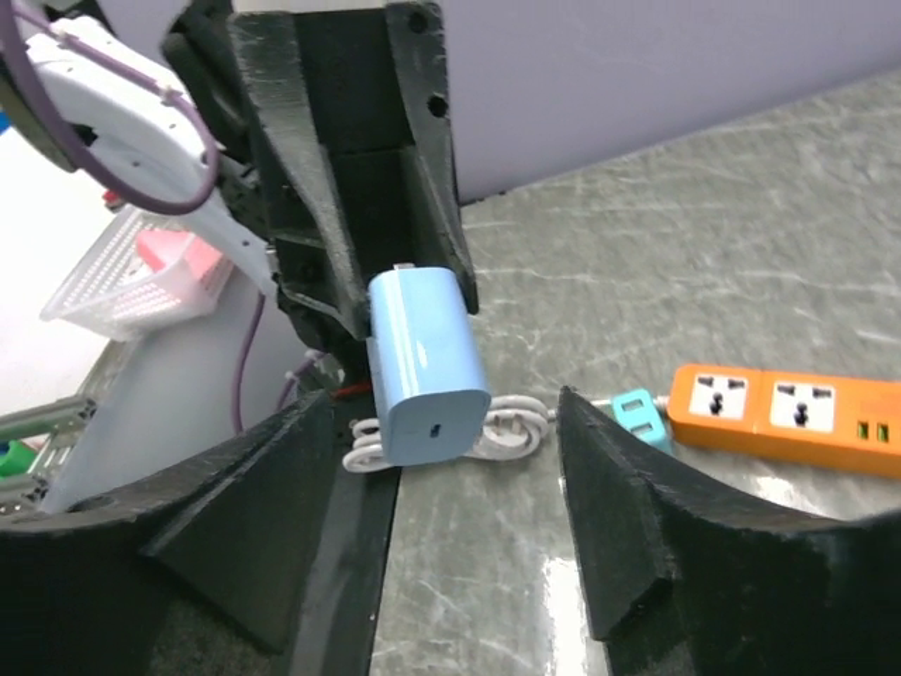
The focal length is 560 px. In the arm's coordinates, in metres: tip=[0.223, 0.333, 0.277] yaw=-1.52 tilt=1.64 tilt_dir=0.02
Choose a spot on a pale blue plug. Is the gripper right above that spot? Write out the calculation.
Pale blue plug: at (430, 383)
Where the gripper would land: (440, 403)
Gap right in the image: about 0.003 m
Gap up in the image: about -0.003 m
Image right, in the arm's axes = (cos(yaw), sin(yaw)) = (cos(-1.52), sin(-1.52)) = (0.051, -0.999)
Image up, in the arm's axes = (-sin(yaw), cos(yaw)) = (0.999, 0.051)
Move = gap right * image right + gap up * image up = 0.003 * (0.051, -0.999) + (-0.003) * (0.999, 0.051) = (-0.003, -0.003) m
Goal = tip + move = (0.223, 0.333) + (-0.003, -0.003) = (0.220, 0.330) m
Distance to move = sqrt((-0.003)^2 + (-0.003)^2) = 0.004 m
Lined up (within 0.02 m)? 0.004 < 0.02, so yes
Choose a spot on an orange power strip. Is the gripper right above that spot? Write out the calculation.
Orange power strip: at (839, 423)
Where the gripper would land: (440, 403)
Gap right in the image: about 0.156 m
Gap up in the image: about 0.105 m, after correcting for the viewing angle (in raw pixels, the point is below the landing spot)
Image right, in the arm's axes = (cos(yaw), sin(yaw)) = (cos(-1.52), sin(-1.52)) = (0.051, -0.999)
Image up, in the arm's axes = (-sin(yaw), cos(yaw)) = (0.999, 0.051)
Move = gap right * image right + gap up * image up = 0.156 * (0.051, -0.999) + 0.105 * (0.999, 0.051) = (0.113, -0.150) m
Goal = tip + move = (0.223, 0.333) + (0.113, -0.150) = (0.336, 0.183) m
Distance to move = sqrt(0.113^2 + (-0.150)^2) = 0.188 m
Lined up (within 0.02 m)? 0.188 >= 0.02, so no
